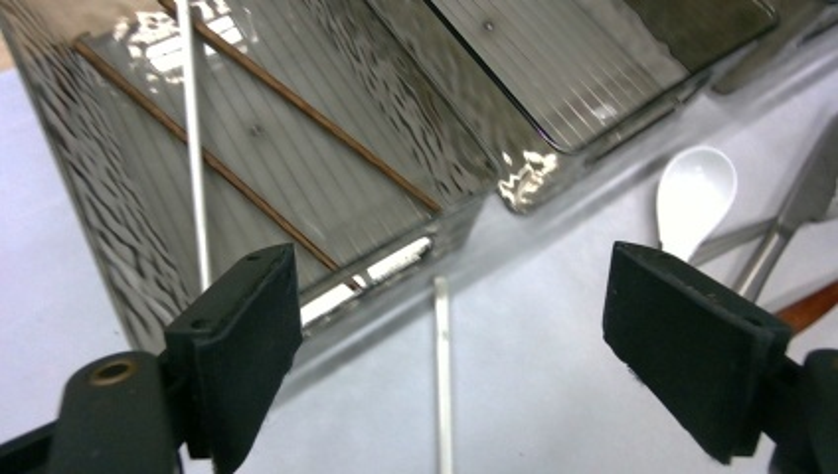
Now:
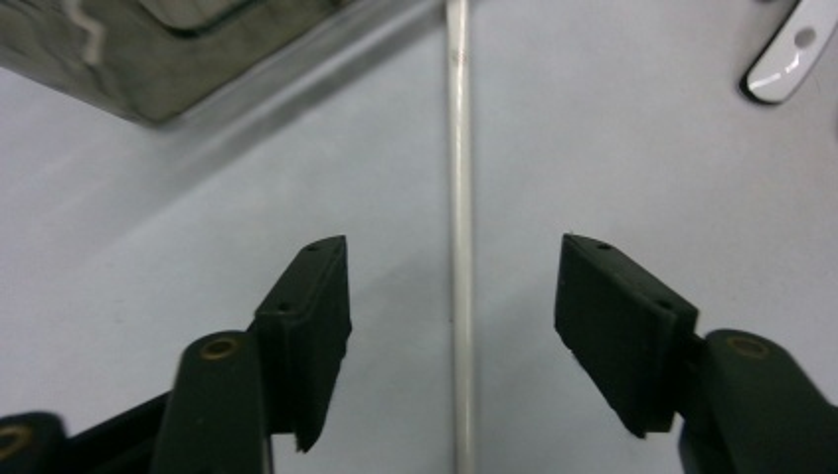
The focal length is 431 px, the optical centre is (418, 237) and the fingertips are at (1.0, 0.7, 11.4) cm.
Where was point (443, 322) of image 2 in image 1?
out of view
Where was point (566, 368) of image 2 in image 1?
out of view
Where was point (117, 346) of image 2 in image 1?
out of view
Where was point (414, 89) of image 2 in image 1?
[412, 352]
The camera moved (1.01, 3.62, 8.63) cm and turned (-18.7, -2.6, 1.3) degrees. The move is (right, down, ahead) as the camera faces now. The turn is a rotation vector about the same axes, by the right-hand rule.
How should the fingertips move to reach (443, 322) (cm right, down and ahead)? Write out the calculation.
In image 1: out of view, so can't triangulate
Depth by eye ≈ 14.8 cm
Right of the camera = (x − centre x) × depth ÷ focal length = (443 − 418) × 14.8 ÷ 431 = 0.9 cm
Down from the camera = (y − centre y) × depth ÷ focal length = (322 − 237) × 14.8 ÷ 431 = 2.9 cm
From the fingertips = (right, down, depth) − fingertips = (0.9, 2.9, 14.8) − (1.0, 0.7, 11.4) = (-0.1, 2.2, 3.4) cm
Would the fingertips close on that exact spot? no
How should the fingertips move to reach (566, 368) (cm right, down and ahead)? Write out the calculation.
In image 1: out of view, so can't triangulate
Depth by eye ≈ 14.8 cm
Right of the camera = (x − centre x) × depth ÷ focal length = (566 − 418) × 14.8 ÷ 431 = 5.1 cm
Down from the camera = (y − centre y) × depth ÷ focal length = (368 − 237) × 14.8 ÷ 431 = 4.5 cm
From the fingertips = (right, down, depth) − fingertips = (5.1, 4.5, 14.8) − (1.0, 0.7, 11.4) = (4.1, 3.8, 3.4) cm
Would the fingertips close on that exact spot? no
